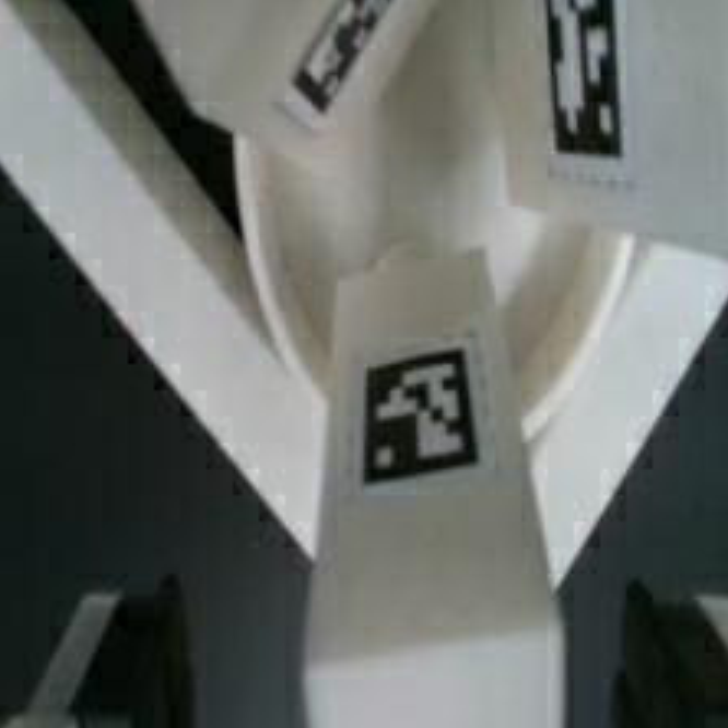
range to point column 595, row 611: 17.9 centimeters
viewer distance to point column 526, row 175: 12.1 centimeters
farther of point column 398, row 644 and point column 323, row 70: point column 323, row 70
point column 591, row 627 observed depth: 18.0 centimeters
